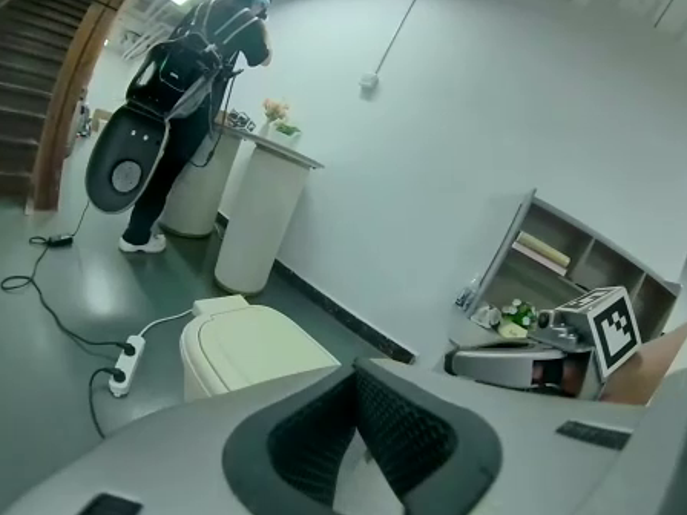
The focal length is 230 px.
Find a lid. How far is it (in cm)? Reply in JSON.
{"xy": [252, 344], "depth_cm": 34.7}
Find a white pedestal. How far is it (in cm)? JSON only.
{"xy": [272, 184], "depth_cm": 101.5}
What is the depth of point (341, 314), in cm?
135.6
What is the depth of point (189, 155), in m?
0.979
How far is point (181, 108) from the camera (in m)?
0.763
